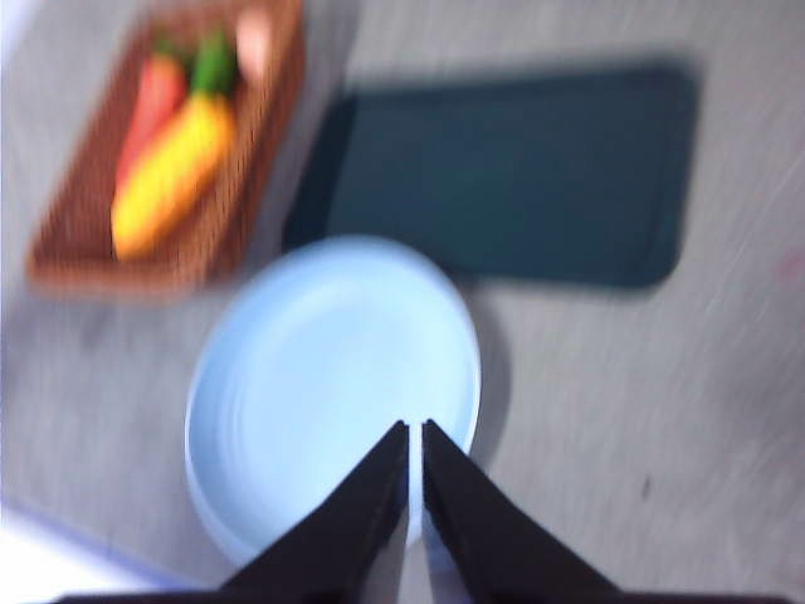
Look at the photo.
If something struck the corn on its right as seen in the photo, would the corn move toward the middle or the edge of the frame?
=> The edge.
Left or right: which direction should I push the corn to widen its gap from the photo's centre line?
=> Left.
